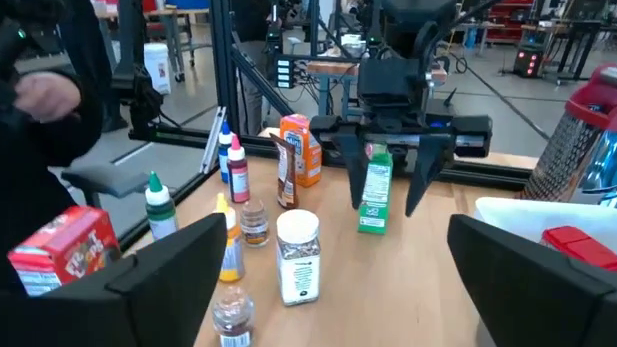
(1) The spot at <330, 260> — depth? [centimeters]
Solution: 44.7 cm.
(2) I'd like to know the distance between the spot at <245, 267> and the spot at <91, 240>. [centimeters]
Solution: 18.3 cm.
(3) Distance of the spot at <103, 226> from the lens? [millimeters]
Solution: 330 mm.
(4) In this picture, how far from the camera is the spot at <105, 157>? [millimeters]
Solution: 2680 mm.
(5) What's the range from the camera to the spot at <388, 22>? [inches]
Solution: 12.3 in.
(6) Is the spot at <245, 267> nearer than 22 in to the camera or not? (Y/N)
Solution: Y.
